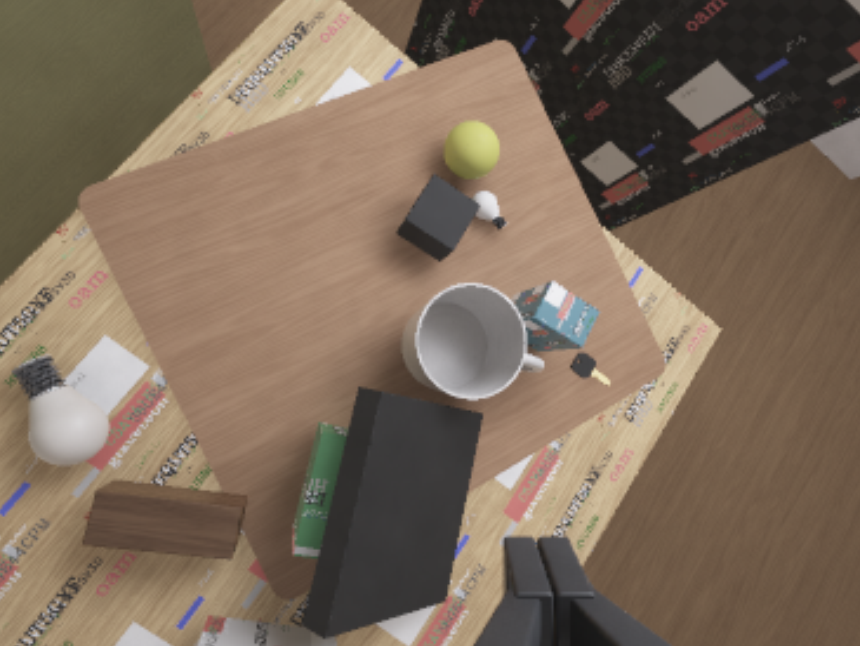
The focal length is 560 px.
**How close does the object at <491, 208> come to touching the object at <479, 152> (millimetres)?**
~12 millimeters

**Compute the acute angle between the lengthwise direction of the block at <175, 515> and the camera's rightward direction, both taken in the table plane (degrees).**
~10 degrees

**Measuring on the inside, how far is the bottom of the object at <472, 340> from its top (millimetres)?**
~78 millimeters

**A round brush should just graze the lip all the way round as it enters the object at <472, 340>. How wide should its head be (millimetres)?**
~84 millimeters

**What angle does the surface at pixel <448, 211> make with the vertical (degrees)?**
~90 degrees

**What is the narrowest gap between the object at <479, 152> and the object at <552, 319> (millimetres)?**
~109 millimeters

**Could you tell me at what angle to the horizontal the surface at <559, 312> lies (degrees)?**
~0 degrees

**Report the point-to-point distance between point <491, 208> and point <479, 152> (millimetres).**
~51 millimeters

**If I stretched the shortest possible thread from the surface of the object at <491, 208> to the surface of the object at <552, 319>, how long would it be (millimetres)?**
~60 millimeters

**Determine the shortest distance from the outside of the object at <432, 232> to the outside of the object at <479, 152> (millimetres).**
~23 millimeters

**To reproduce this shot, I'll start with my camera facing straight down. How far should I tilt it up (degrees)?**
~14 degrees

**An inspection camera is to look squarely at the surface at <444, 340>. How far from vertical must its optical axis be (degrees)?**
~0 degrees

